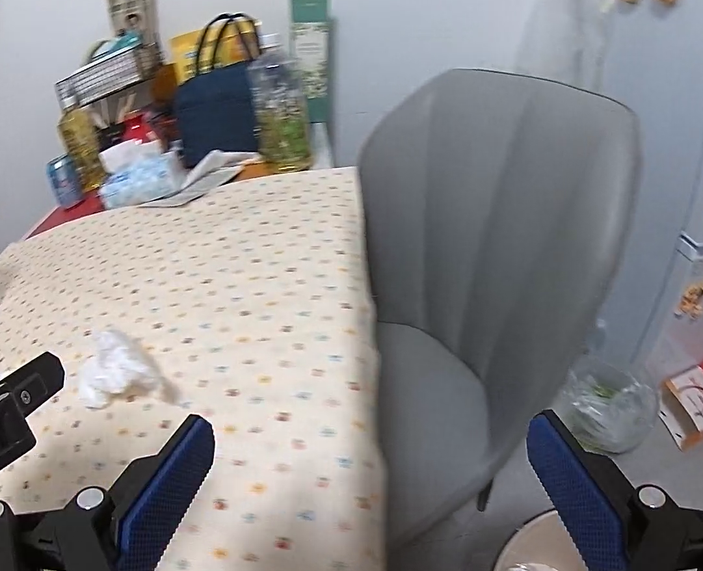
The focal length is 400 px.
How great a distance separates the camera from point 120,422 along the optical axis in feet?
0.84

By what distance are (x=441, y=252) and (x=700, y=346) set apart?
3.108 feet

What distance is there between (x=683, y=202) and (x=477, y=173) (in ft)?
1.78

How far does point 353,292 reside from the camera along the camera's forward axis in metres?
0.37

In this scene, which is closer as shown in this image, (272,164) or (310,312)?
(310,312)

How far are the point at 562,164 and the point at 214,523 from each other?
499 millimetres

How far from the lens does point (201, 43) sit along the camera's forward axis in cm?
61.7

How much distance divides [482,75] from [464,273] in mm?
330

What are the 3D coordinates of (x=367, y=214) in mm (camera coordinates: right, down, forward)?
(27, -122, 685)

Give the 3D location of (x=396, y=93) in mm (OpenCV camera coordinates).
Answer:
(113, -506, 961)

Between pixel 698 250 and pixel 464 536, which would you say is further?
pixel 464 536

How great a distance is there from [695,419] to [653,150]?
748 millimetres

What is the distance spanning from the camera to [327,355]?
29.7 centimetres

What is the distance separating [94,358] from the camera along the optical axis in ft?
1.03

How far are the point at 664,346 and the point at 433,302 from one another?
0.70 meters

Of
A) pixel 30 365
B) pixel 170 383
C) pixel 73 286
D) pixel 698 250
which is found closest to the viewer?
pixel 30 365

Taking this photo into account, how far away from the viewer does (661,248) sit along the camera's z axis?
29.18 inches

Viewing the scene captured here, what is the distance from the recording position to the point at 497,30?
2.807 feet

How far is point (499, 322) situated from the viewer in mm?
560

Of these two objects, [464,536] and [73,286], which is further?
[464,536]

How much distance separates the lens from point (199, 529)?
0.19 metres

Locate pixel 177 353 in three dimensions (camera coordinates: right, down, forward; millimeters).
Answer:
(-148, 56, 313)

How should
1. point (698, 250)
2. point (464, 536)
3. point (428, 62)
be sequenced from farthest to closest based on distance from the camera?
point (428, 62) → point (464, 536) → point (698, 250)
